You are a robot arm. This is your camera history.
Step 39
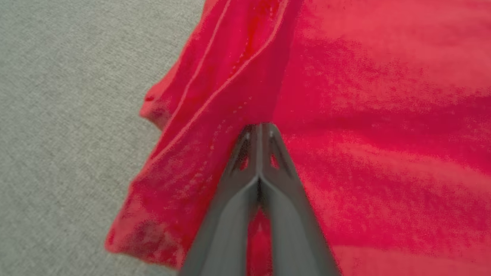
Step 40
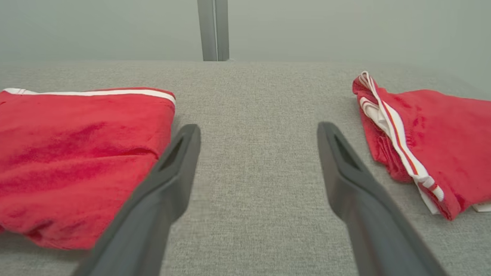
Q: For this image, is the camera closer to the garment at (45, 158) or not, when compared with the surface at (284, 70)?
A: Yes.
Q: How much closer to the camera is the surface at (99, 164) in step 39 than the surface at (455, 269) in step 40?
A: 7 cm.
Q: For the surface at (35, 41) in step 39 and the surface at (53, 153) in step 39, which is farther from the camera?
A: The surface at (35, 41) in step 39.
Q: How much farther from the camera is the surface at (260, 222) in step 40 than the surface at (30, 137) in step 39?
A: 8 cm.
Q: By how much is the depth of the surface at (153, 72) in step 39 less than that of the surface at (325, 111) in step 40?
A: 18 cm.
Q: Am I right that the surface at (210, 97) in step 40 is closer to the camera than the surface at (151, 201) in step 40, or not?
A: No.
